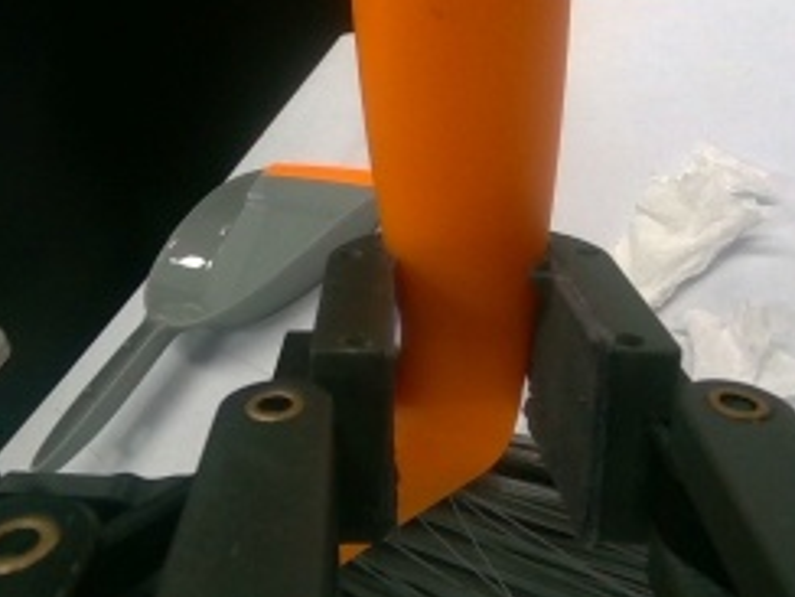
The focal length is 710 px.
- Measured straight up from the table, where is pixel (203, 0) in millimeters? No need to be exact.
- Its height is 95 mm.
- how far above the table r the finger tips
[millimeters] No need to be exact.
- The drop is 134 mm.
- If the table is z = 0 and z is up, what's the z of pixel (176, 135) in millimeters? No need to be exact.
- Its height is 36 mm.
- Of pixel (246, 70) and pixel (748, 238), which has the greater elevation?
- Pixel (246, 70) is higher.
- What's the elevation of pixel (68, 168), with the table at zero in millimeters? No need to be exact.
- Its height is 84 mm.
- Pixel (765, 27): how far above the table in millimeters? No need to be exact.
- Its height is 0 mm.
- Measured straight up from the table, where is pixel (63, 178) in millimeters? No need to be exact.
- Its height is 82 mm.
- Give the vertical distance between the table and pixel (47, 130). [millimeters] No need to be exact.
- It's 115 mm up.
